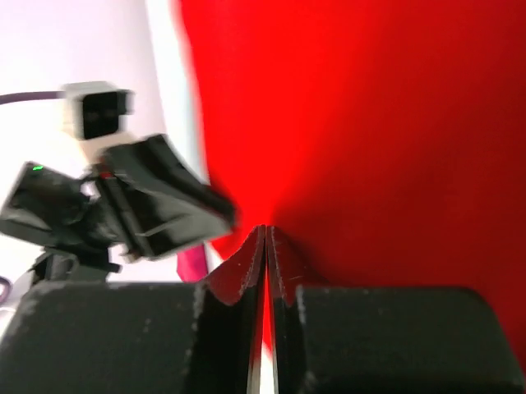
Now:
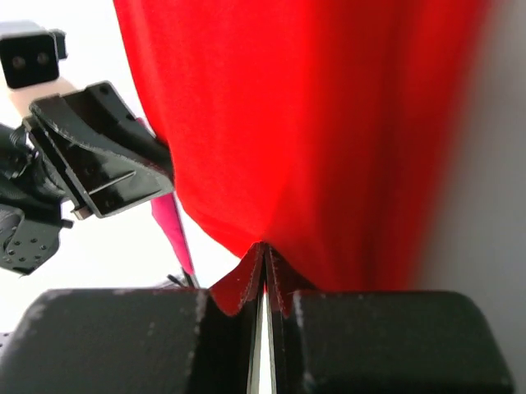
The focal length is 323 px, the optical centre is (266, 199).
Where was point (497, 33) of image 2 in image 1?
out of view
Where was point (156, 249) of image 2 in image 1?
hidden
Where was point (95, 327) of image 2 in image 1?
on the gripper
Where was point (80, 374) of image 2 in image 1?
on the gripper
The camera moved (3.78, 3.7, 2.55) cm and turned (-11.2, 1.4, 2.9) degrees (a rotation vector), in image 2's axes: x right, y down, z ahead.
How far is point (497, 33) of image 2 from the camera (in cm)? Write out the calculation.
In image 1: out of view, so can't triangulate
Depth by eye ≈ 8.5 cm
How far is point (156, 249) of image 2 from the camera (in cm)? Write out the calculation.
In image 1: hidden, so can't triangulate
Depth by eye ≈ 90.1 cm
